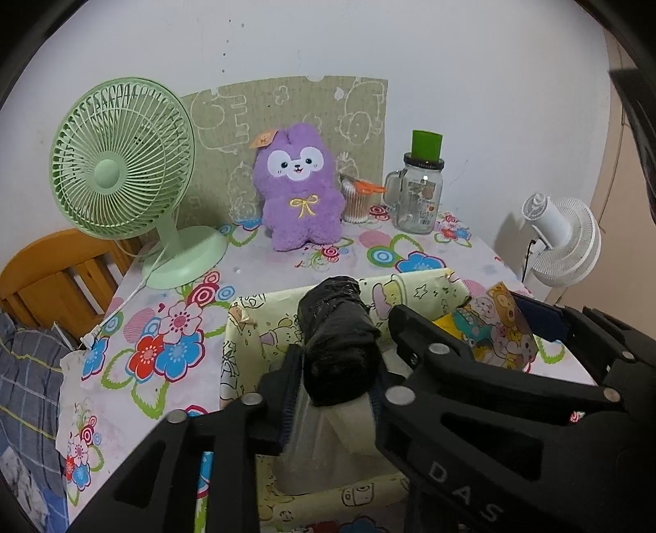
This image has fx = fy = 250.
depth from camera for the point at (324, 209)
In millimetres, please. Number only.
383
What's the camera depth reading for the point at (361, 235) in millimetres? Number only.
438
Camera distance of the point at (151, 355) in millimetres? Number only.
252
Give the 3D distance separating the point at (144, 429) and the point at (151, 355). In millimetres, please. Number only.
100
